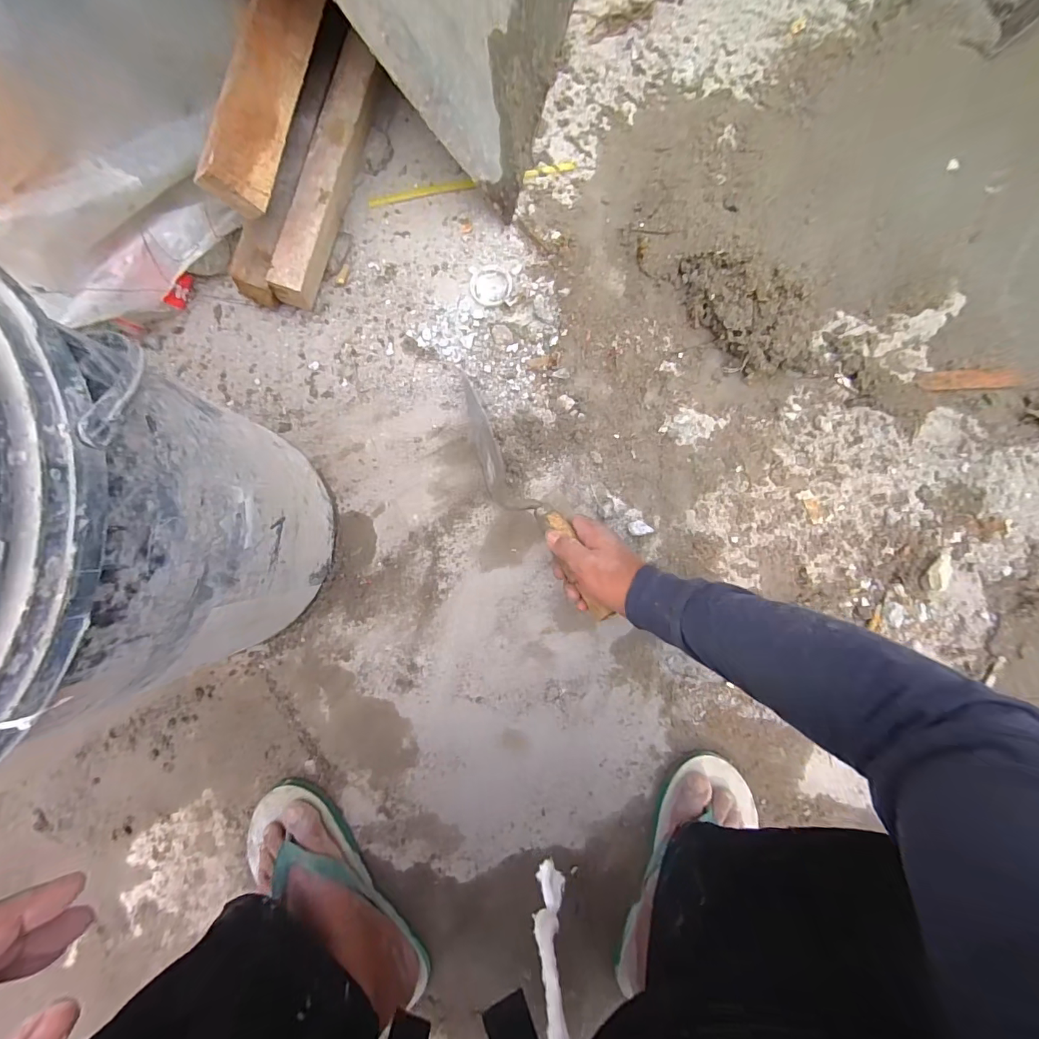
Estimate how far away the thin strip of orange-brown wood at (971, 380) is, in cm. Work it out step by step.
Edge pixels: (915, 382), (1025, 378)
Real size ≈ 12.8 cm
Size in pixels = √((1025 - 915)² + (382 - 378)²) = 110 px
Focal length ≈ 460 px
Distance from the camera = focal length × real size / size in pixels = 460 × 12.8 / 110 = 53.5 cm
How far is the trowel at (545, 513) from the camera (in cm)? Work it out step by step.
Edge pixels: (465, 405), (613, 616)
Real size ≈ 28.6 cm
Size in pixels = √((613 - 465)² + (616 - 405)²) = 258 px
Distance from the camera = focal length × real size / size in pixels = 460 × 28.6 / 258 = 51.0 cm
